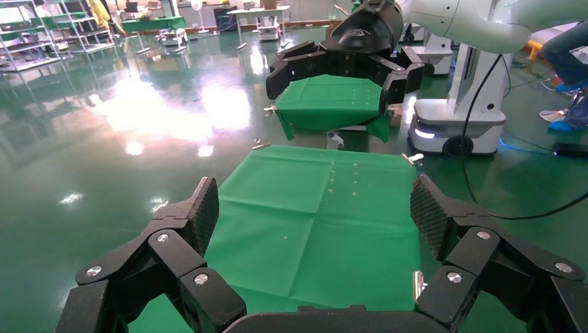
Prompt: What distance separates point <274, 166> from the camera?
Response: 99.2 cm

Prompt: How far does the camera sit from point <402, 262>?
Response: 67.4 cm

Prompt: Point <448, 305> nearer to the lens than point <236, 268>?
Response: Yes

Prompt: In this picture, how far from the camera is point <204, 188>?
Response: 14.3 cm

Prompt: Guess how far point <371, 181> is from the lens.
Response: 92.8 cm

